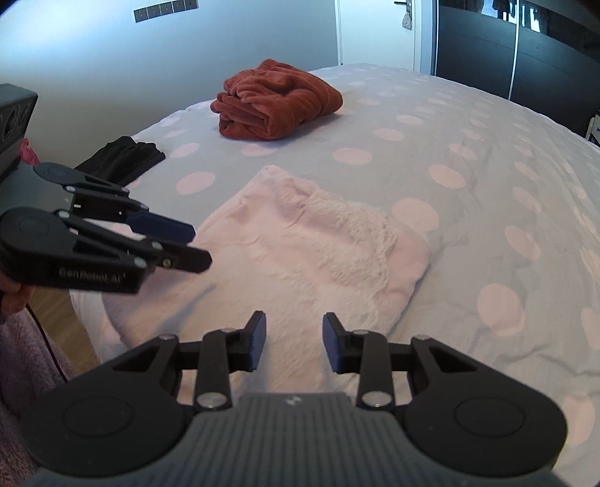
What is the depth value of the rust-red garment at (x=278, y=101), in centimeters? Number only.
49.7

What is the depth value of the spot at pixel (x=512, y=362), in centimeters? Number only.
20.3

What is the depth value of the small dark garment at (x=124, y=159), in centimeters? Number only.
50.5

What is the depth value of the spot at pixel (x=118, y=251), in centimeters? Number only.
13.4

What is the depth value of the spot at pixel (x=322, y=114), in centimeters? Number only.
62.4

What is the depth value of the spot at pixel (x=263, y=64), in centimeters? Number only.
58.7

